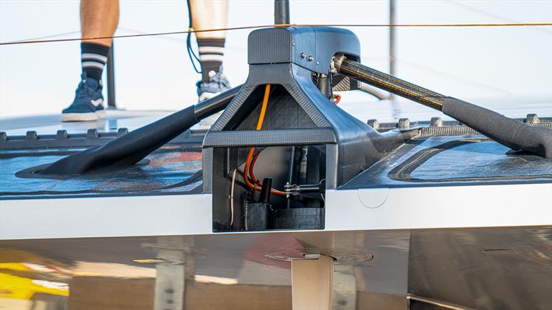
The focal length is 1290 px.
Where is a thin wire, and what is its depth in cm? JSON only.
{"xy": [232, 198], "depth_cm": 347.6}
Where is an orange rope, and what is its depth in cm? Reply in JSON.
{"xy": [252, 149], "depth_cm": 353.5}
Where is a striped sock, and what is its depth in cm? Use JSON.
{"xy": [210, 56], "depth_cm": 473.4}
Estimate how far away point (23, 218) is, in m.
3.435
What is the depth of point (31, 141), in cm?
457.5
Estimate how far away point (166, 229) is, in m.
3.351
